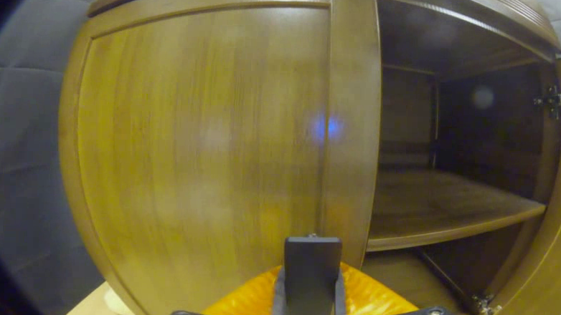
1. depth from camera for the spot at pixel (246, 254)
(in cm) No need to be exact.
18cm
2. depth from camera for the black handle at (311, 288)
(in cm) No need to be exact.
11cm
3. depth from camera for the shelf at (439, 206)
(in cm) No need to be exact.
20cm
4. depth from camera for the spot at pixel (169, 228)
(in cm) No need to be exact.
18cm
